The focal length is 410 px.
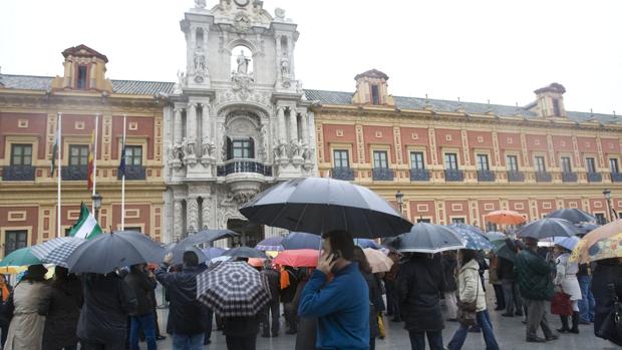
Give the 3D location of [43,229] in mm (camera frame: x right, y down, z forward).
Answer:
(-11723, 2375, 18188)

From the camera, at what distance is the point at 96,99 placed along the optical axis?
19.4m

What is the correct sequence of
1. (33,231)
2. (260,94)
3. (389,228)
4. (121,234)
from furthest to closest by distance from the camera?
(260,94)
(33,231)
(121,234)
(389,228)

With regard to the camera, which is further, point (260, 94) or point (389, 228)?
point (260, 94)

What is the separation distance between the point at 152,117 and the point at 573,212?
17.9 m

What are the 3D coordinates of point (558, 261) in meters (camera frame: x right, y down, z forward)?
(4.79, 1.67, 8.04)

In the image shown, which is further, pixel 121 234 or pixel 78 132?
pixel 78 132

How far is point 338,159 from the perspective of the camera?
22578mm

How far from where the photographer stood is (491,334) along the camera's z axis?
19.9ft

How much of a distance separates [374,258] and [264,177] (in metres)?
14.3

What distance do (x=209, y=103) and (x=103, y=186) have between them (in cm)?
615

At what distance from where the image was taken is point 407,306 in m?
5.07

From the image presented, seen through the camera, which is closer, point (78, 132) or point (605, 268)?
point (605, 268)

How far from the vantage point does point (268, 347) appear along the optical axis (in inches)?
292

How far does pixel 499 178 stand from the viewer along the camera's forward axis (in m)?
25.3

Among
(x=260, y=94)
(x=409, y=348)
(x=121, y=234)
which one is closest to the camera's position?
(x=121, y=234)

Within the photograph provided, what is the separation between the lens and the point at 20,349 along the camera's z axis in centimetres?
542

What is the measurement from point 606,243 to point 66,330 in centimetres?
664

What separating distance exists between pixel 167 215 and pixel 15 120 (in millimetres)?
7802

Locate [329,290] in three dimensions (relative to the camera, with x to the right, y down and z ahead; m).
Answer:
(0.13, 0.81, 2.89)

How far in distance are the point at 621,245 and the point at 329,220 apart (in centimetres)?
326

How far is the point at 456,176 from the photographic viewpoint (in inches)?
961

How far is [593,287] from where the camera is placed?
559cm
